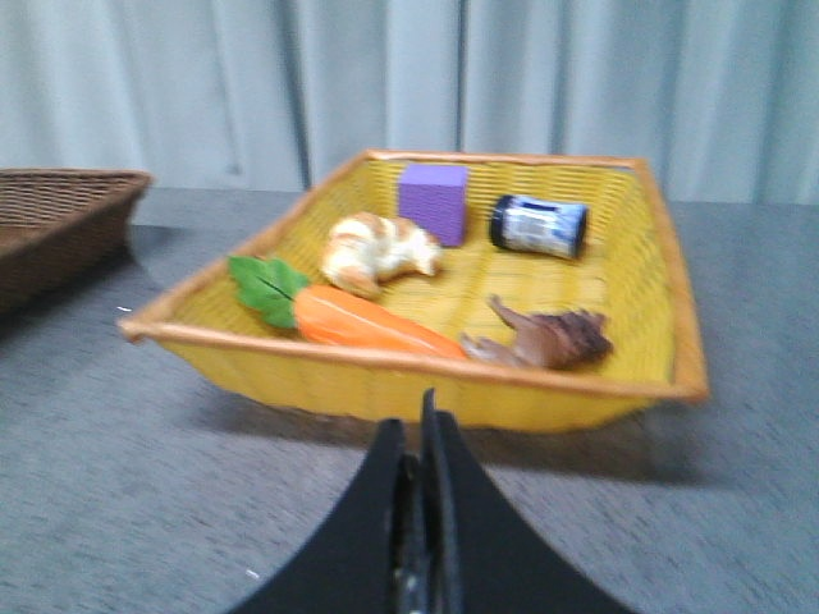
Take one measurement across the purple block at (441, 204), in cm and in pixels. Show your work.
Real size ≈ 5.9 cm
Endpoints: (398, 202), (465, 206)
Apparent size = √((465 − 398)² + (206 − 202)²) = 67 px
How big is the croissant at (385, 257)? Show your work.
Real size ≈ 9.5 cm
Endpoints: (325, 249), (439, 265)
Apparent size = √((439 − 325)² + (265 − 249)²) = 115 px
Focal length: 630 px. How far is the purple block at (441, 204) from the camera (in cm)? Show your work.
Depth = focal length × real size ÷ apparent size = 630 × 5.9 ÷ 67 = 55.5 cm
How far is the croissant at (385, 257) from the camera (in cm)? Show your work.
Depth = focal length × real size ÷ apparent size = 630 × 9.5 ÷ 115 = 52.0 cm
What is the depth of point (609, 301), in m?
0.472
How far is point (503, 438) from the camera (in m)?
0.352
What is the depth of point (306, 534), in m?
0.296
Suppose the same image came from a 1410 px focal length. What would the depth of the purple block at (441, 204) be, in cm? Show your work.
Depth = focal length × real size ÷ apparent size = 1410 × 5.9 ÷ 67 = 124.2 cm
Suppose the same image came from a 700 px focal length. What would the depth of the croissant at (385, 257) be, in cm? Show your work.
Depth = focal length × real size ÷ apparent size = 700 × 9.5 ÷ 115 = 57.8 cm
